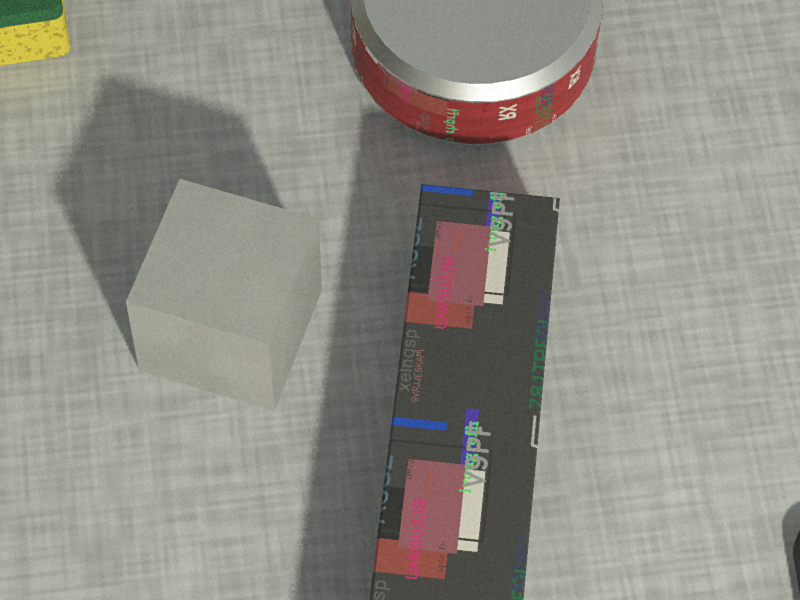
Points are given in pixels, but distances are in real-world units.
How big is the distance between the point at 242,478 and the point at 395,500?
0.208 ft

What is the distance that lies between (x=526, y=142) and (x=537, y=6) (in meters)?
0.05

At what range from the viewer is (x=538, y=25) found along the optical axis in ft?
2.55

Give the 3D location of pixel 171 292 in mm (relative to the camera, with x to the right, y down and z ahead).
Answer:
(-70, -2, 715)

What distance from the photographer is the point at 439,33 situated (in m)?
0.78

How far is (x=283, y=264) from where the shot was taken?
0.72m

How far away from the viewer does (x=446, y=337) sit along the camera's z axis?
28.41 inches

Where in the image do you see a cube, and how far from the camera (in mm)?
(226, 294), 715 mm

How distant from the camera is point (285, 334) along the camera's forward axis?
0.73 m

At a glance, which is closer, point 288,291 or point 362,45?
point 288,291

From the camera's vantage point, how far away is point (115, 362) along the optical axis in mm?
755

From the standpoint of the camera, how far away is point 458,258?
73.5 centimetres

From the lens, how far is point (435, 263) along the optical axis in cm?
73.4

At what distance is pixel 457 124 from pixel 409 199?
0.098 feet

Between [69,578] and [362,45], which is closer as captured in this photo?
[69,578]

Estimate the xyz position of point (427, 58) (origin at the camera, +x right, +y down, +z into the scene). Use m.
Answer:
(0.009, -0.079, 0.771)

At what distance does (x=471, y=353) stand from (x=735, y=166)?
13.3cm
